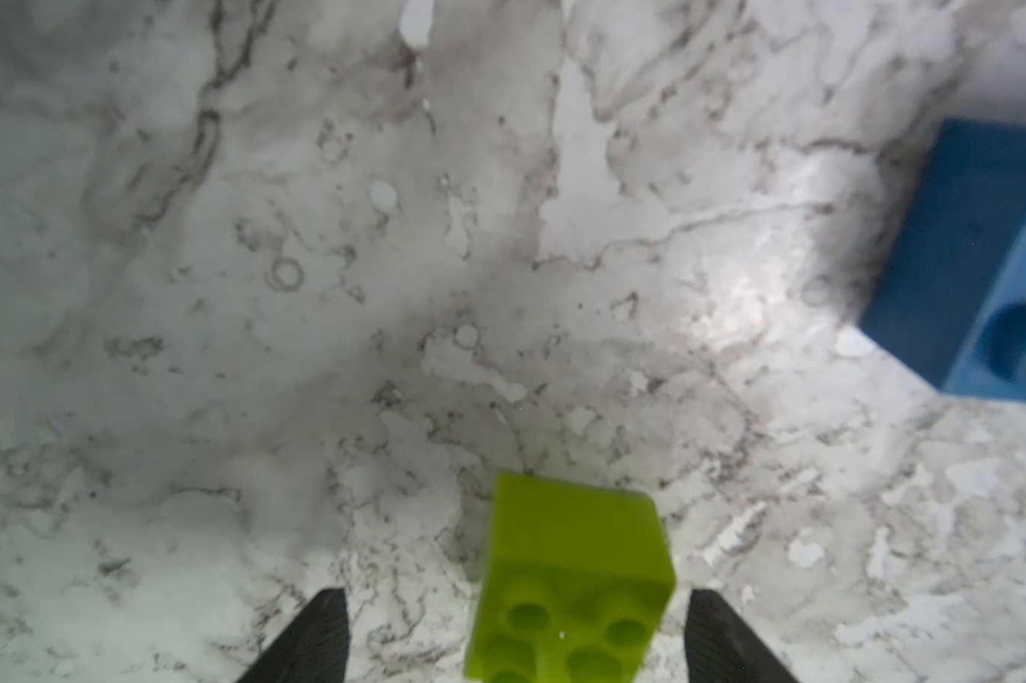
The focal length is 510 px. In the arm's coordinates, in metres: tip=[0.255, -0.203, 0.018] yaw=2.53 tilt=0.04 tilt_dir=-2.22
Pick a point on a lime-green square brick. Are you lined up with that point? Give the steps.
Lime-green square brick: pixel (579, 584)
Where the gripper would land: (508, 614)
Gap right in the picture ≈ 0.012 m
Gap up in the picture ≈ 0.017 m
Picture right, in the arm's axes = (cos(yaw), sin(yaw)) = (cos(2.53), sin(2.53)) = (-0.819, 0.574)
Picture up, in the arm's axes = (-sin(yaw), cos(yaw)) = (-0.574, -0.819)
Move = gap right · picture right + gap up · picture up = 0.012 · (-0.819, 0.574) + 0.017 · (-0.574, -0.819) = (-0.020, -0.007) m
New position = tip + move = (0.255, -0.203) + (-0.020, -0.007) = (0.235, -0.210) m
Distance to move = √((-0.020)² + (-0.007)²) = 0.021 m
Lined up (within 0.02 m)? 0.021 ≥ 0.02, so no
